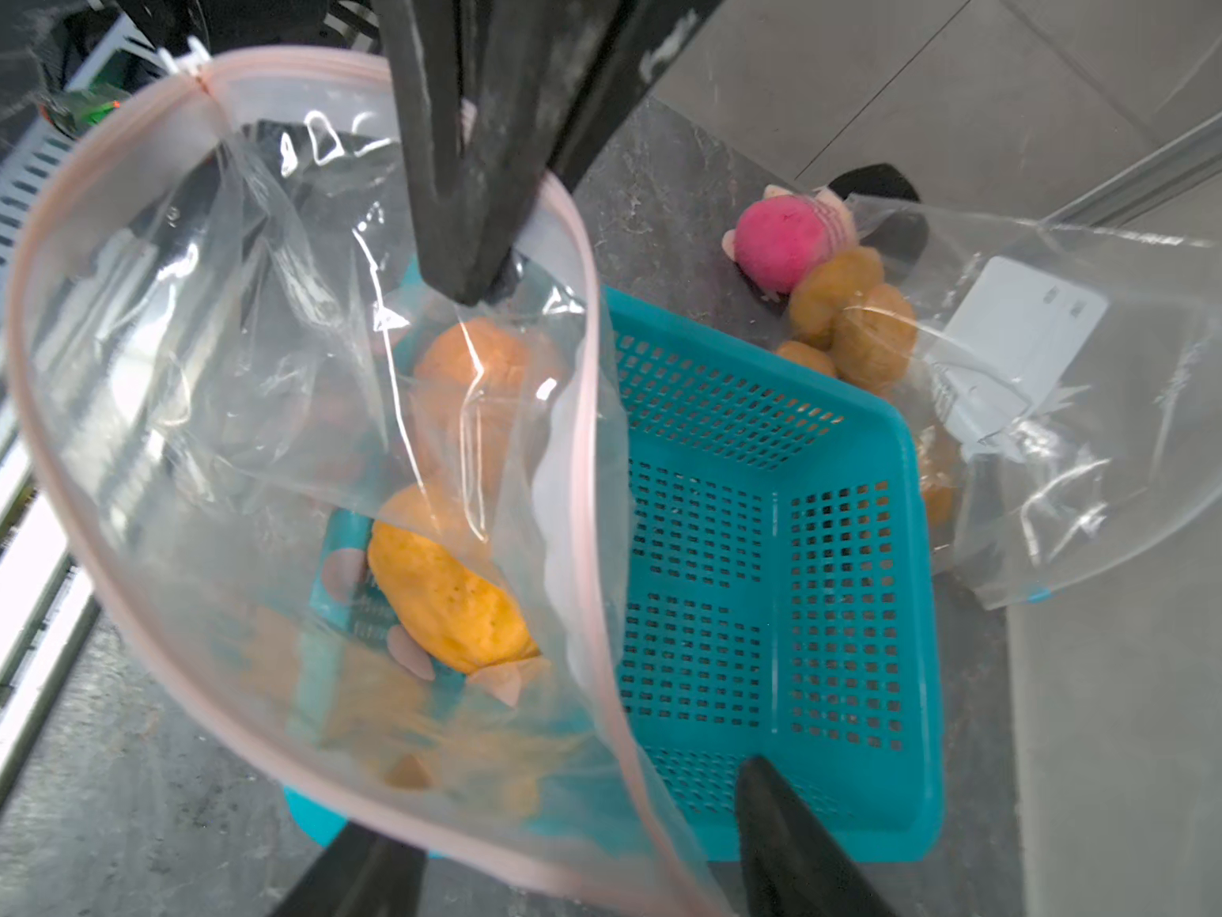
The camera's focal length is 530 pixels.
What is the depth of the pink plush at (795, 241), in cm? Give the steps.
Actual size ≈ 7.6 cm
Opposite edges: (759, 201), (817, 265)
Size in pixels = √((817 − 759)² + (265 − 201)²) = 86 px
Distance = focal length × actual size / size in pixels = 530 × 7.6 / 86 = 46.8 cm
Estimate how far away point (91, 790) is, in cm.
24.6
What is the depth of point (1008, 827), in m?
0.467
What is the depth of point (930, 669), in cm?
32.6
